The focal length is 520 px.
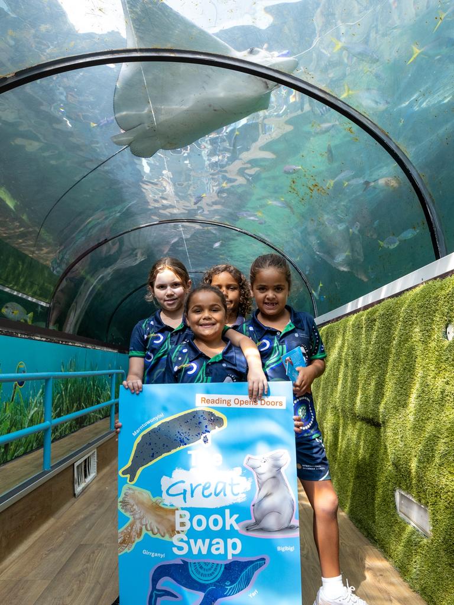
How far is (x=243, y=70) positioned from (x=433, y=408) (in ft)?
11.8

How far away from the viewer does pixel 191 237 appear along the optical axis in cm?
942

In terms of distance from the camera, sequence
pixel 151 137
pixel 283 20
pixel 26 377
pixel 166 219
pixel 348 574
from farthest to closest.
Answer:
pixel 166 219, pixel 151 137, pixel 283 20, pixel 26 377, pixel 348 574

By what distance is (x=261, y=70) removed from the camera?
4695mm

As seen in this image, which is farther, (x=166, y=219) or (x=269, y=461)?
(x=166, y=219)

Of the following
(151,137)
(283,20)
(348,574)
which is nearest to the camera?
(348,574)

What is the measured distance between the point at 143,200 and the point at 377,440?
5.55 m

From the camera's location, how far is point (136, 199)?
7.58m

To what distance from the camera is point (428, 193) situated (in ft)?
14.8

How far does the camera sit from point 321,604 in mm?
2072

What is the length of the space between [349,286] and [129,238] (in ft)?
13.6

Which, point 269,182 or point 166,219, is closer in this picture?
point 269,182

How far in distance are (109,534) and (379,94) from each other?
4.00 meters

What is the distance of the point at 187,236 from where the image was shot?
939 centimetres

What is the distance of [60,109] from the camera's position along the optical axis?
5.11m

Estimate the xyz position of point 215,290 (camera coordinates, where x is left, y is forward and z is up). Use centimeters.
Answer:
(5, 222, 5)

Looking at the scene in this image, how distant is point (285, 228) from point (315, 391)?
3224mm

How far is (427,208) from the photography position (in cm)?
453

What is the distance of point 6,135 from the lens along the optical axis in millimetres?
5035

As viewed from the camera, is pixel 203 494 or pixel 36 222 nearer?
pixel 203 494

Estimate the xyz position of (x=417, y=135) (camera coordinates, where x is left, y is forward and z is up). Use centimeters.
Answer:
(-159, 434, 140)

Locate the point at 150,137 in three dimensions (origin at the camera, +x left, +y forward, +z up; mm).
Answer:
(855, 5797, 1839)

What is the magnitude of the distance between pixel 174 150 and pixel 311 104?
1848 millimetres
